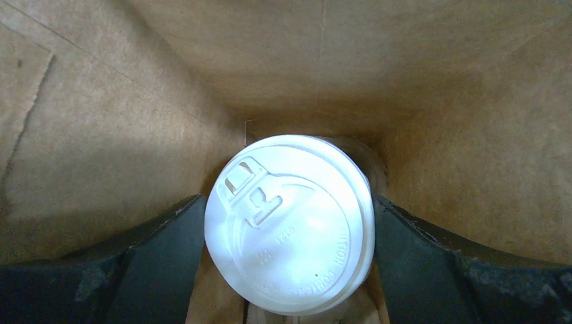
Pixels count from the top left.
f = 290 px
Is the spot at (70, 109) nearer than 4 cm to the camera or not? No
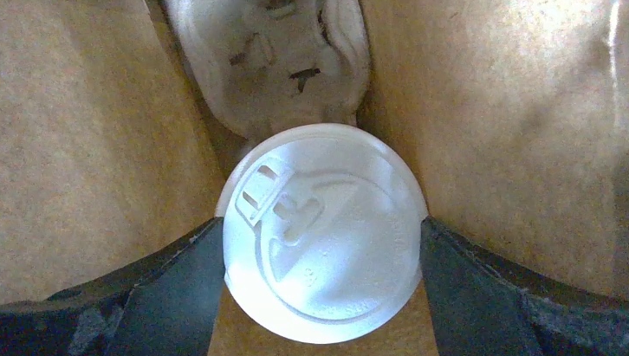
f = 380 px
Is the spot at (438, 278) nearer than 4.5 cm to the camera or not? No
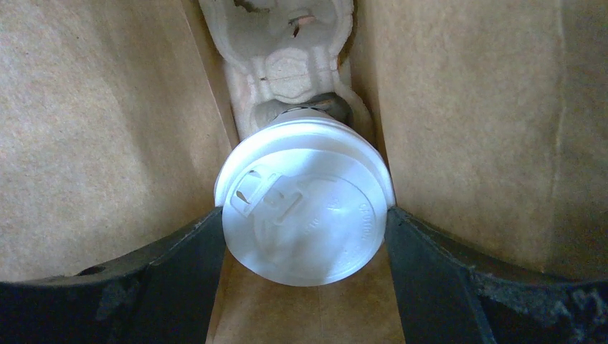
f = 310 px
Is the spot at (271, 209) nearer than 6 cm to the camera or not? No
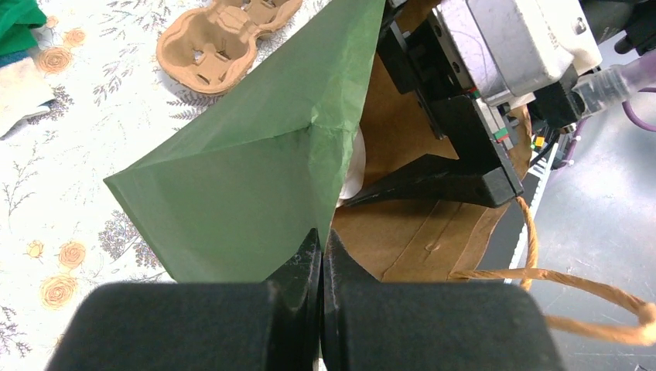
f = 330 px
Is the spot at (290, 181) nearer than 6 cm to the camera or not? No
